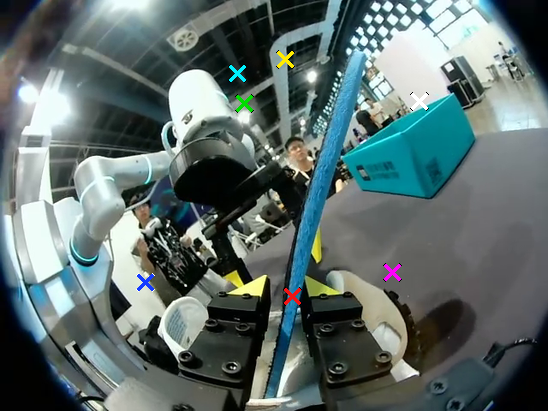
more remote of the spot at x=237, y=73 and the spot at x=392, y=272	the spot at x=237, y=73
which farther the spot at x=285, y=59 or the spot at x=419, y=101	the spot at x=285, y=59
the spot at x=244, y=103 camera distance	6.07 m
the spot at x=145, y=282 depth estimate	2.15 m
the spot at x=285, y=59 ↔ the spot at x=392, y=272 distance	6.99 m
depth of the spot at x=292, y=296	0.07 m
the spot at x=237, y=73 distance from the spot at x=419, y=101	5.91 m
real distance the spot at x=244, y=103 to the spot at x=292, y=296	7.54 m
